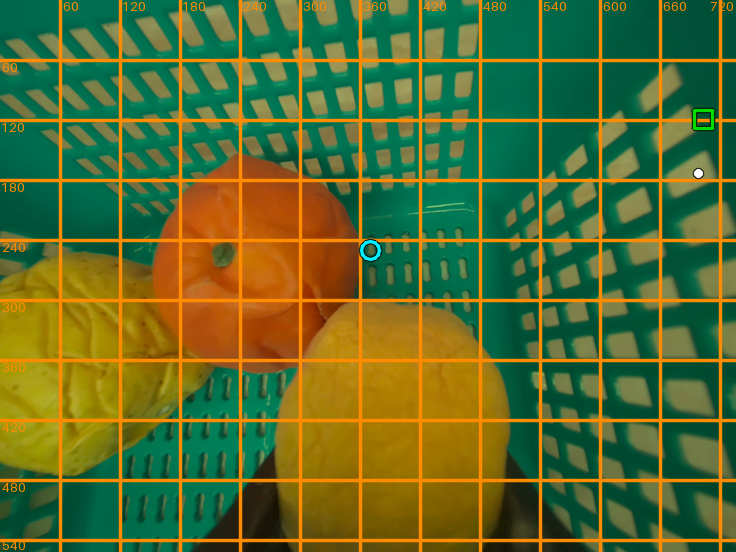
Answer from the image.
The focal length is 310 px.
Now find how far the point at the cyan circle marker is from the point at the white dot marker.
0.122 m
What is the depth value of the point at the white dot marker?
0.059 m
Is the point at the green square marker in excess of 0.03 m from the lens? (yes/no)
yes
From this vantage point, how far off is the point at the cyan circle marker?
0.160 m
